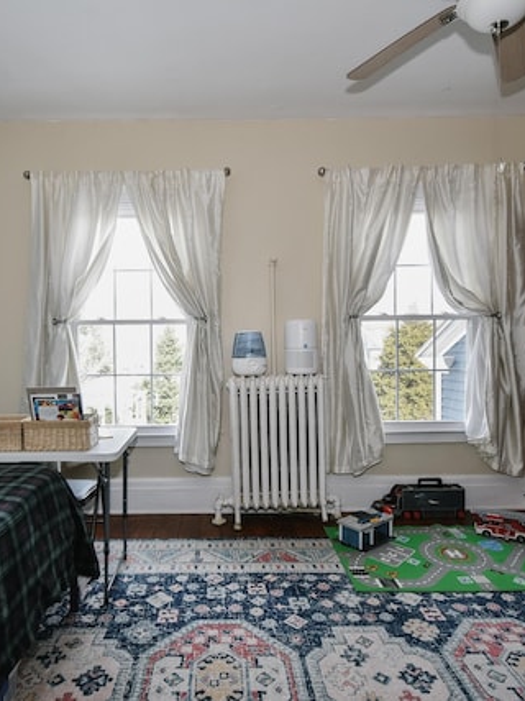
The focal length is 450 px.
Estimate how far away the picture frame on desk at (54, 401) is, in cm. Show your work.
Edges: (28, 404), (82, 404)
True size: about 26.5 cm
Size in pixels = 82 - 28 = 54 px
Depth = focal length * true size / size in pixels = 450 * 26.5 / 54 = 220.8 cm
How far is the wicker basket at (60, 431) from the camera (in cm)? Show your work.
Edges: (22, 436), (98, 432)
True size: about 35.6 cm
Size in pixels = sqrt((98 - 22)^2 + (436 - 432)^2) = 76 px
Depth = focal length * true size / size in pixels = 450 * 35.6 / 76 = 210.8 cm
